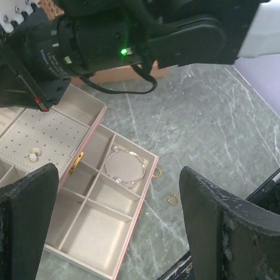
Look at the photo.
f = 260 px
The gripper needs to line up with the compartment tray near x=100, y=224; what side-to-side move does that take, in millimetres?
left 39
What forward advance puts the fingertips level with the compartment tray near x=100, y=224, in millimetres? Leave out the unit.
66
